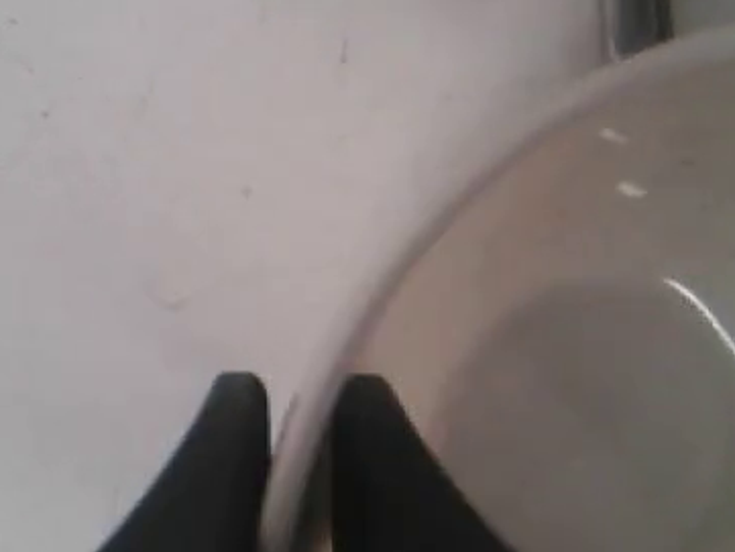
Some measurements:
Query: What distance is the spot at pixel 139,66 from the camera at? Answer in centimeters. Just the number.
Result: 12.8
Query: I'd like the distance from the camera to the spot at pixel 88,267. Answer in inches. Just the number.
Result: 5.1
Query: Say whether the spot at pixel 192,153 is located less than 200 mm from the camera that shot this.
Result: Yes
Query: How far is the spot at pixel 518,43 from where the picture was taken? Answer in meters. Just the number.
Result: 0.141
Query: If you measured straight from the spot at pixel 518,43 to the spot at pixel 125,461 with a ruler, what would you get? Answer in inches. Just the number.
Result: 3.1
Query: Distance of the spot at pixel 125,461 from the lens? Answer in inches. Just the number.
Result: 5.2
